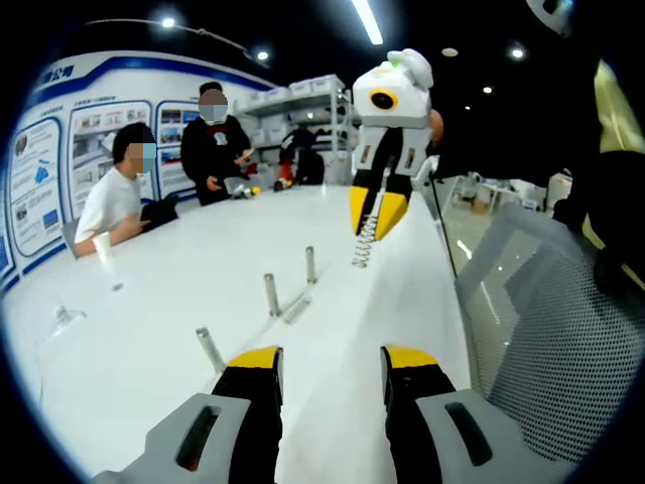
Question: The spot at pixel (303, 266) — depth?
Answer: 38.8 cm

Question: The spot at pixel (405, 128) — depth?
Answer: 19.2 cm

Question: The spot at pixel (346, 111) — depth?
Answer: 232.2 cm

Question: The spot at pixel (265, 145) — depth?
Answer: 241.4 cm

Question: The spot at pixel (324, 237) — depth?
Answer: 53.1 cm

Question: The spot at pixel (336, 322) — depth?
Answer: 24.9 cm

